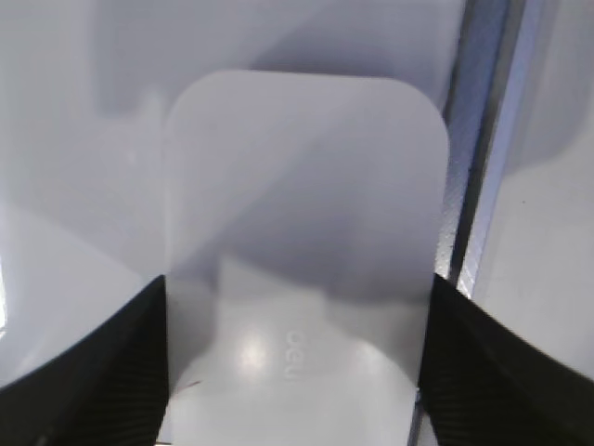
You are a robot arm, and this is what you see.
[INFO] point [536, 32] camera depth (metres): 0.121
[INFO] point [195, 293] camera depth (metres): 0.104
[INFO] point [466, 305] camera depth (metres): 0.098
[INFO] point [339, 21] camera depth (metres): 0.119
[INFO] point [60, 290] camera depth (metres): 0.146
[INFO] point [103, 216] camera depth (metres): 0.138
